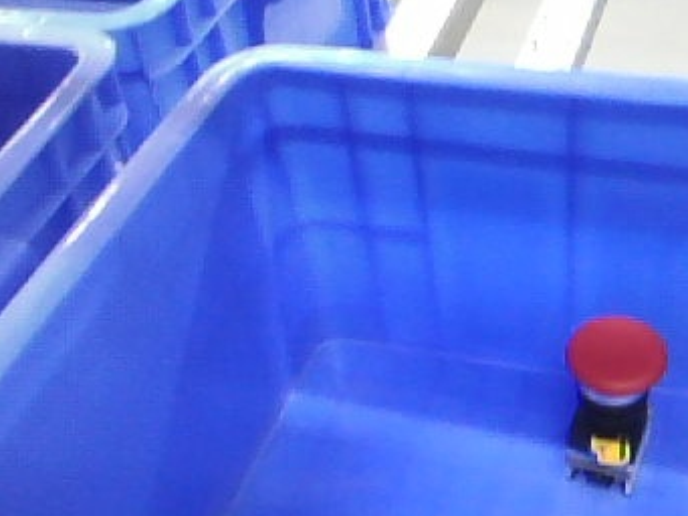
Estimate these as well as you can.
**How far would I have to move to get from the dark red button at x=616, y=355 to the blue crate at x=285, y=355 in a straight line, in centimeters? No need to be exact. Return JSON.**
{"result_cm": 16}

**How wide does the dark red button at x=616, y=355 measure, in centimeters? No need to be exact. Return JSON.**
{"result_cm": 4}

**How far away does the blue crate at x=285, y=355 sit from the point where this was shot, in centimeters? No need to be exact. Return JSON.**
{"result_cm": 46}

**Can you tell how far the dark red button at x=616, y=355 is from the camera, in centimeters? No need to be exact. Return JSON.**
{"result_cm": 37}

